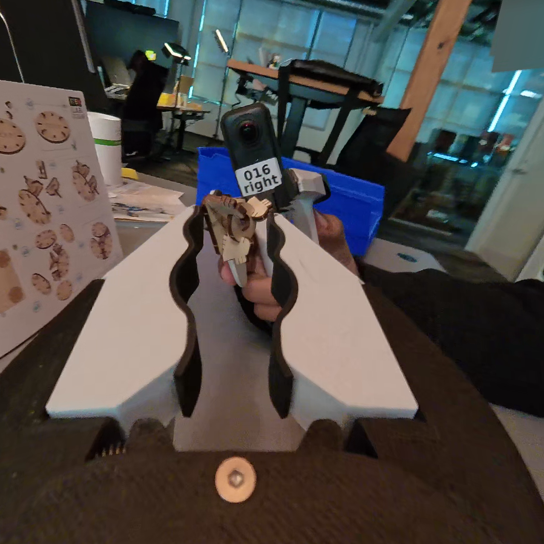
How far do you reckon the blue bin at pixel <350, 208> is from the white cup at pixel <107, 142>?
1. 8.7in 2. 15.6in
-> 2
Distance from the surface at <481, 293> to the surface at <534, 208>?
1. 228.2in 2. 139.5in
-> 2
What's the camera's distance to the surface at <294, 504>?
1. 2.0in 2. 3.7in
-> 1
Distance of the surface at <381, 415> from the lens?
1. 2.7in 2. 5.1in
-> 1
Please tell me the depth of the white cup at pixel <107, 142> as seen from the camera.
1. 38.1in 2. 20.5in
-> 2
Compared with the surface at <481, 293>, is the blue bin at pixel <350, 208> closer to the camera?
1. Yes 2. No
-> 2
How far away from the viewer does the surface at <294, 84> sit?
1. 61.9in 2. 116.8in
-> 1
How far from the camera would you say the surface at <145, 308> is?
1. 3.3in 2. 6.5in 3. 1.7in
-> 1
